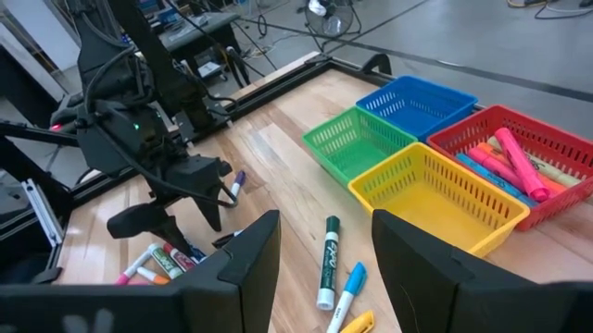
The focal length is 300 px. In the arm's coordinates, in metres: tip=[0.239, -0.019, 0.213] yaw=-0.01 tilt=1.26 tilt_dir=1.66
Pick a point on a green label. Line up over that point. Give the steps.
Green label: pixel (330, 253)
Where the gripper would land: below the image
Error right in the image ≈ -0.035 m
Error up in the image ≈ 0.139 m
Image right, in the arm's axes = (cos(yaw), sin(yaw)) = (cos(-0.01), sin(-0.01)) = (1.000, -0.010)
Image up, in the arm's axes = (-sin(yaw), cos(yaw)) = (0.010, 1.000)
Move = error right * image right + error up * image up = -0.035 * (1.000, -0.010) + 0.139 * (0.010, 1.000) = (-0.034, 0.139) m
Target = tip + move = (0.239, -0.019) + (-0.034, 0.139) = (0.205, 0.120) m
Distance to move = sqrt((-0.034)^2 + 0.139^2) = 0.143 m
Lined up already (within 0.02 m)? 0.143 >= 0.02, so no
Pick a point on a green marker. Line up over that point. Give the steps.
Green marker: pixel (326, 295)
Where the gripper would land: below the image
Error right in the image ≈ -0.043 m
Error up in the image ≈ 0.088 m
Image right, in the arm's axes = (cos(yaw), sin(yaw)) = (cos(-0.01), sin(-0.01)) = (1.000, -0.010)
Image up, in the arm's axes = (-sin(yaw), cos(yaw)) = (0.010, 1.000)
Move = error right * image right + error up * image up = -0.043 * (1.000, -0.010) + 0.088 * (0.010, 1.000) = (-0.042, 0.088) m
Target = tip + move = (0.239, -0.019) + (-0.042, 0.088) = (0.197, 0.069) m
Distance to move = sqrt((-0.042)^2 + 0.088^2) = 0.098 m
Lined up already (within 0.02 m)? 0.098 >= 0.02, so no
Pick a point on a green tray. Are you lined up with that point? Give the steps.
Green tray: pixel (353, 141)
Where the gripper would land: below the image
Error right in the image ≈ 0.022 m
Error up in the image ≈ 0.361 m
Image right, in the arm's axes = (cos(yaw), sin(yaw)) = (cos(-0.01), sin(-0.01)) = (1.000, -0.010)
Image up, in the arm's axes = (-sin(yaw), cos(yaw)) = (0.010, 1.000)
Move = error right * image right + error up * image up = 0.022 * (1.000, -0.010) + 0.361 * (0.010, 1.000) = (0.026, 0.361) m
Target = tip + move = (0.239, -0.019) + (0.026, 0.361) = (0.265, 0.342) m
Distance to move = sqrt(0.026^2 + 0.361^2) = 0.362 m
Lined up (within 0.02 m)? 0.362 >= 0.02, so no
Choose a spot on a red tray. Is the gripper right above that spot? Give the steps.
Red tray: pixel (557, 146)
Where the gripper would land: below the image
Error right in the image ≈ 0.246 m
Error up in the image ≈ 0.212 m
Image right, in the arm's axes = (cos(yaw), sin(yaw)) = (cos(-0.01), sin(-0.01)) = (1.000, -0.010)
Image up, in the arm's axes = (-sin(yaw), cos(yaw)) = (0.010, 1.000)
Move = error right * image right + error up * image up = 0.246 * (1.000, -0.010) + 0.212 * (0.010, 1.000) = (0.248, 0.210) m
Target = tip + move = (0.239, -0.019) + (0.248, 0.210) = (0.487, 0.191) m
Distance to move = sqrt(0.248^2 + 0.210^2) = 0.325 m
Lined up (within 0.02 m)? 0.325 >= 0.02, so no
